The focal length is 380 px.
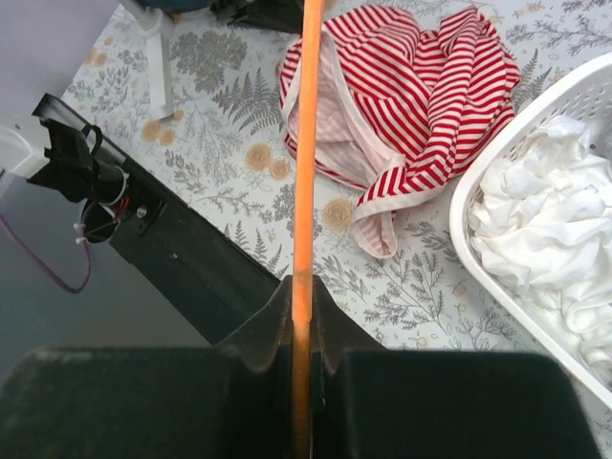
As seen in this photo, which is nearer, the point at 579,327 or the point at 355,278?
the point at 579,327

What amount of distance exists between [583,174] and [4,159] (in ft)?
2.026

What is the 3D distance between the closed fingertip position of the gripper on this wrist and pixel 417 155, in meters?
0.279

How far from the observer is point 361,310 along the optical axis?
43.0 centimetres

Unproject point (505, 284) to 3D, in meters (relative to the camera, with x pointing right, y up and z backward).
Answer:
(0.168, -0.043, -0.315)

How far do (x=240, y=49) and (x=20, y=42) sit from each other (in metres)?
0.414

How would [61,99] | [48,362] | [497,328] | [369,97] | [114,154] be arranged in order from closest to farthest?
[48,362]
[497,328]
[369,97]
[114,154]
[61,99]

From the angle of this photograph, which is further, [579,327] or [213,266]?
[213,266]

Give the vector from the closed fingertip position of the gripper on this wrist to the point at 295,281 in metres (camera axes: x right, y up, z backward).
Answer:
(-0.001, 0.006, 0.050)

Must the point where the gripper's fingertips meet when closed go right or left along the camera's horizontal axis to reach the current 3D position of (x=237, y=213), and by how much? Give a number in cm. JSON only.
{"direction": "left", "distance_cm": 9.3}

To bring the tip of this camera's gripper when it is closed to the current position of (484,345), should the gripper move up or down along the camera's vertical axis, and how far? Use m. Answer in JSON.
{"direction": "down", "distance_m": 0.094}

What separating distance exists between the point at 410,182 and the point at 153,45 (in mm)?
514

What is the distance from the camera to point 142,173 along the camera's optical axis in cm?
59.9

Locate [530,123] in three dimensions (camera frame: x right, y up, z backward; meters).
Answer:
(0.192, 0.094, -0.320)

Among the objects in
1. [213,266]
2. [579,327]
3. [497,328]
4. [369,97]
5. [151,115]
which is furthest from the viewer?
[151,115]

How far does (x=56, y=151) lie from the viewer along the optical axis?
1.543ft

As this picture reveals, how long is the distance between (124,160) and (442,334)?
1.803 feet

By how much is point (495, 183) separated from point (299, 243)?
0.283 metres

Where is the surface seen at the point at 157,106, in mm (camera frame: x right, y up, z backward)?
(-234, 199, -585)

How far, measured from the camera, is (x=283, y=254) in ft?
1.571

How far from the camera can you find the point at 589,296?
12.83 inches

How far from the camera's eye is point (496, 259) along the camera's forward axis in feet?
1.044

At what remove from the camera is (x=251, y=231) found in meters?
0.503

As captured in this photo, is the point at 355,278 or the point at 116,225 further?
the point at 116,225

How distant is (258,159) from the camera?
1.708 feet

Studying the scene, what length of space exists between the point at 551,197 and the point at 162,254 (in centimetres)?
48.9

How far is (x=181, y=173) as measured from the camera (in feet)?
1.864
